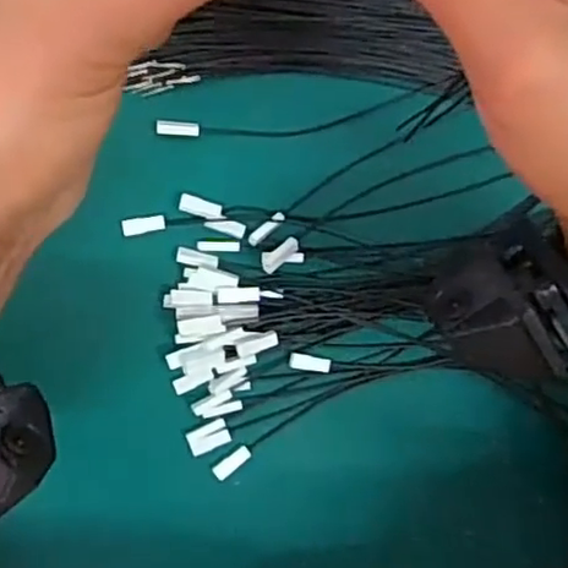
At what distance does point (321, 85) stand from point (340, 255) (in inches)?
3.14

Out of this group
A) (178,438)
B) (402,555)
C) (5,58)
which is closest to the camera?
(5,58)

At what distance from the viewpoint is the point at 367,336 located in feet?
1.204

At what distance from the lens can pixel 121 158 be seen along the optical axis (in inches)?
13.87

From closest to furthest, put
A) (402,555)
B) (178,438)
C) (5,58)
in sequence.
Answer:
(5,58), (178,438), (402,555)

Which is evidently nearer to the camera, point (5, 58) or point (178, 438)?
point (5, 58)

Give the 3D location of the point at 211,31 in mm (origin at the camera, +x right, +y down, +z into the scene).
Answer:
(-35, -117, 364)

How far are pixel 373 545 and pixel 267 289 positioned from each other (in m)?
0.151

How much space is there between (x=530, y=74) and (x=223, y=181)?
20.4 cm

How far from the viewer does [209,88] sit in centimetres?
36.4

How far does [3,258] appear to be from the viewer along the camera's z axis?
0.671 feet

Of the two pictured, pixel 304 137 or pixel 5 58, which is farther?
pixel 304 137

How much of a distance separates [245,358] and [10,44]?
8.12 inches

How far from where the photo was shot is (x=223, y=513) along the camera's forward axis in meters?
0.360

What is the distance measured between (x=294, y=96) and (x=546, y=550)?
26.1 cm

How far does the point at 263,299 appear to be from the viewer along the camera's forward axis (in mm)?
358

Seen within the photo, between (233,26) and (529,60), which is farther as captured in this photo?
(233,26)

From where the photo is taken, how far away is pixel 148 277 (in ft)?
1.163

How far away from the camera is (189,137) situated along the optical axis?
0.360 metres

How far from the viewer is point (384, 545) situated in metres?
0.394

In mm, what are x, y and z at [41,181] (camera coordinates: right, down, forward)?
(-60, -25, 186)

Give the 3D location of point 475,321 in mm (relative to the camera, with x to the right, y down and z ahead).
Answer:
(60, 12, 241)

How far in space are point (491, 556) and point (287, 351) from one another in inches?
6.21
